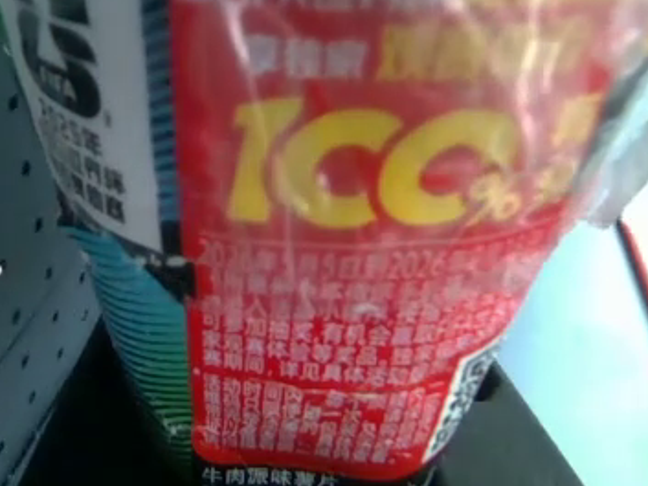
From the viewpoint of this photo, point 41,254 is 0.211m away.
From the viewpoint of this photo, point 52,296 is 0.229m away.
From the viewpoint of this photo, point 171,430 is 0.065m away.
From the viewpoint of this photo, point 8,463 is 0.219m away.
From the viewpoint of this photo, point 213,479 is 0.068m away.
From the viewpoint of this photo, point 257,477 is 0.068m away.
